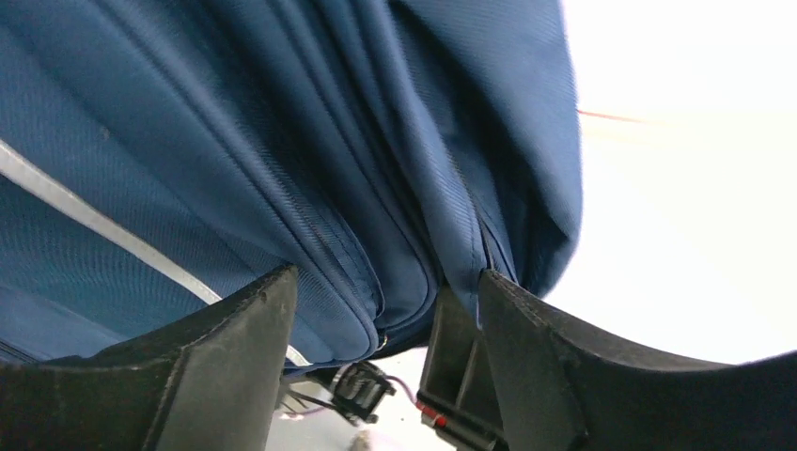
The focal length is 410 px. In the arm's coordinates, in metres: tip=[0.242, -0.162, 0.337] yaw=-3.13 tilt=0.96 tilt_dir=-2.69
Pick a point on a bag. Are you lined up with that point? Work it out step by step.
Bag: pixel (242, 136)
Where the gripper would land if it went straight down: (344, 258)
Error right in the image ≈ -0.027 m
Error up in the image ≈ 0.053 m
Image right, in the arm's axes = (cos(yaw), sin(yaw)) = (cos(-3.13), sin(-3.13)) = (-1.000, -0.012)
Image up, in the arm's axes = (-sin(yaw), cos(yaw)) = (0.012, -1.000)
Move = error right × image right + error up × image up = -0.027 × (-1.000, -0.012) + 0.053 × (0.012, -1.000) = (0.028, -0.053) m
Target = tip + move = (0.242, -0.162) + (0.028, -0.053) = (0.270, -0.215) m
Length of the move = √(0.028² + (-0.053)²) = 0.060 m
Lined up (within 0.02 m)? 0.060 ≥ 0.02, so no
